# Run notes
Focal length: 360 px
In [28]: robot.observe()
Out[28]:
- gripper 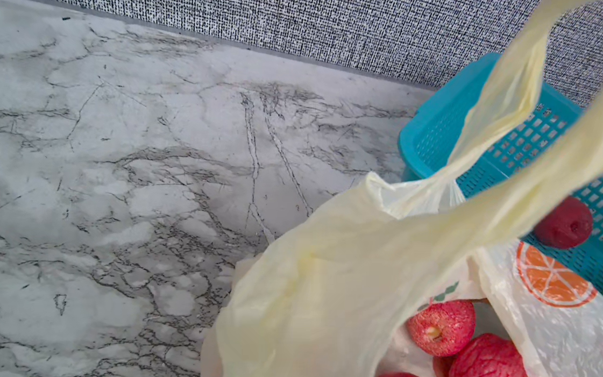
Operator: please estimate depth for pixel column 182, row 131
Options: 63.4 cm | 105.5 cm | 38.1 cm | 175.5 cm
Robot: 38.1 cm
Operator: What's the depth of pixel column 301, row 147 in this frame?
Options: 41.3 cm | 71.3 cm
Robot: 41.3 cm
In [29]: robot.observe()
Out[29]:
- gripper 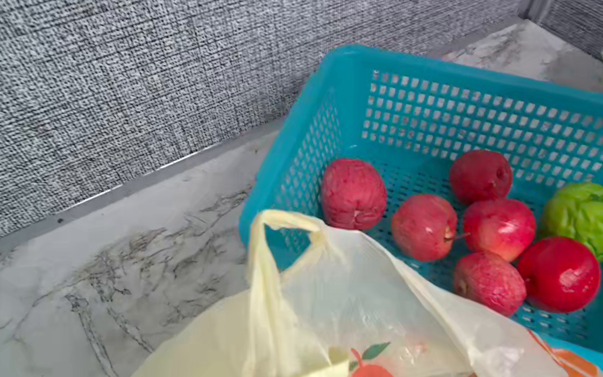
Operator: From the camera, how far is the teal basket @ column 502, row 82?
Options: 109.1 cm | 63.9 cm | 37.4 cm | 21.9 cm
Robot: 37.4 cm
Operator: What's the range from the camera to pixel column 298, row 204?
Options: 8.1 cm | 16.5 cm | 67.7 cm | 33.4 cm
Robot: 33.4 cm
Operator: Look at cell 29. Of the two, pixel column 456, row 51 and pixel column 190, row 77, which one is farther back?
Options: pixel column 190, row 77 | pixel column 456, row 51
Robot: pixel column 456, row 51
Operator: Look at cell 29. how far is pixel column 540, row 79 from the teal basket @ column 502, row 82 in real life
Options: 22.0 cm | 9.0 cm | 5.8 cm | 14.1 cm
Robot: 22.0 cm
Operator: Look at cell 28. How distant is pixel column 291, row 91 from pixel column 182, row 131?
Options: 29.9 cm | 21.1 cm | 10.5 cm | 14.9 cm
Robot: 14.9 cm
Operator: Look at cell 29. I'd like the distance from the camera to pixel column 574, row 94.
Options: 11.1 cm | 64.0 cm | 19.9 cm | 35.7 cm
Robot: 35.7 cm
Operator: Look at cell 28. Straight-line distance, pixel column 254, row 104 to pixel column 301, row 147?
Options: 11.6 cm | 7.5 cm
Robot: 7.5 cm
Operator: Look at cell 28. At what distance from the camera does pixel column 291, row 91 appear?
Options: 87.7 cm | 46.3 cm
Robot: 46.3 cm
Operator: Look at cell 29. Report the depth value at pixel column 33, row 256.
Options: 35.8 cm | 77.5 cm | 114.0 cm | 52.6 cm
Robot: 35.8 cm
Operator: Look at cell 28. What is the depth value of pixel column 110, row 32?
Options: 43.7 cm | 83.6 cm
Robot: 43.7 cm
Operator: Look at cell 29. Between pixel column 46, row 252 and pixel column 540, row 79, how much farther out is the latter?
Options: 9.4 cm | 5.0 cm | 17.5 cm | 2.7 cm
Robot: 17.5 cm
